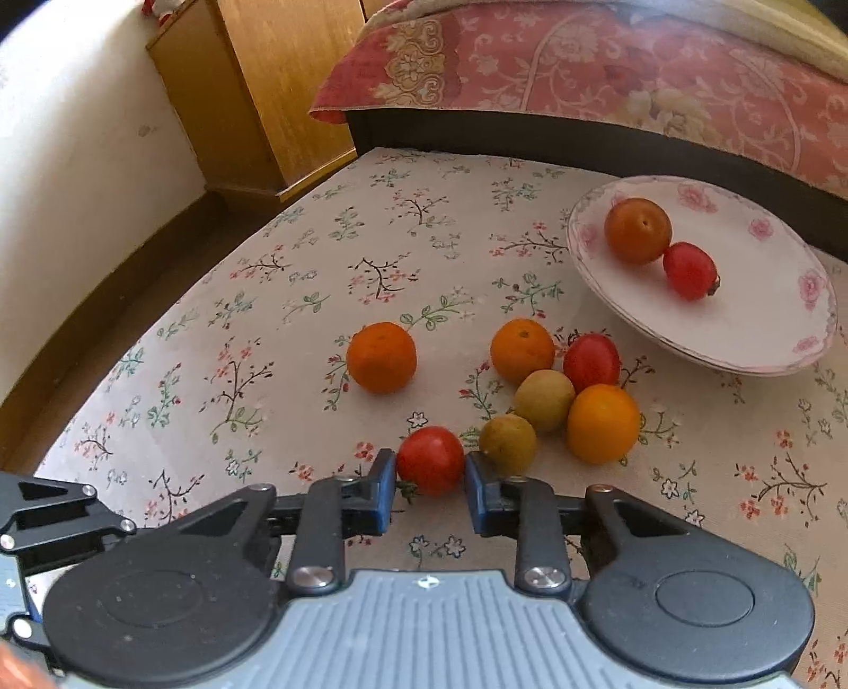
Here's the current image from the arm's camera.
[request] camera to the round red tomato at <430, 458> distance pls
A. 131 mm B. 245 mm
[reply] A.
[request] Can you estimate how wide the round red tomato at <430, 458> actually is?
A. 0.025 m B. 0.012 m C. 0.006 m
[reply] A.
